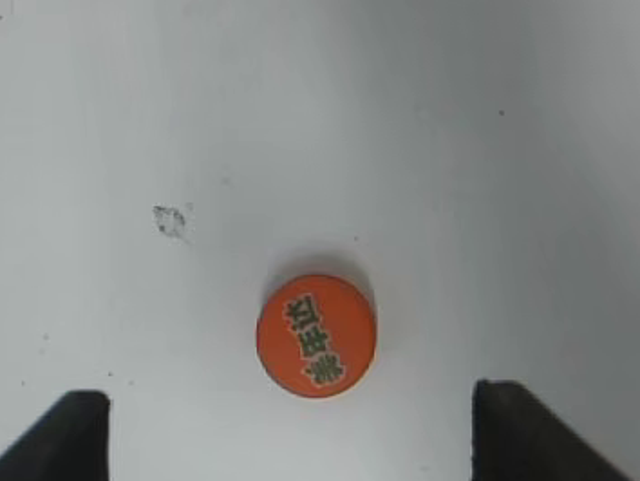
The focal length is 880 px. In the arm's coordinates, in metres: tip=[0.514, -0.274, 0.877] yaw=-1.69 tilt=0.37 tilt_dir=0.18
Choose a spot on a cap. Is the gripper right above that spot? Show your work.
Cap: at (315, 330)
Where the gripper would land: (326, 358)
Offset right in the picture ≈ -0.002 m
Offset up in the picture ≈ 0.007 m
Picture right, in the arm's axes = (cos(yaw), sin(yaw)) = (cos(-1.69), sin(-1.69)) = (-0.119, -0.993)
Picture up, in the arm's axes = (-sin(yaw), cos(yaw)) = (0.993, -0.119)
Move = offset right · picture right + offset up · picture up = -0.002 · (-0.119, -0.993) + 0.007 · (0.993, -0.119) = (0.007, 0.001) m
Goal = tip + move = (0.514, -0.274) + (0.007, 0.001) = (0.521, -0.273) m
Distance to move = √(0.007² + 0.001²) = 0.007 m
Lined up (within 0.02 m)? 0.007 < 0.02, so yes
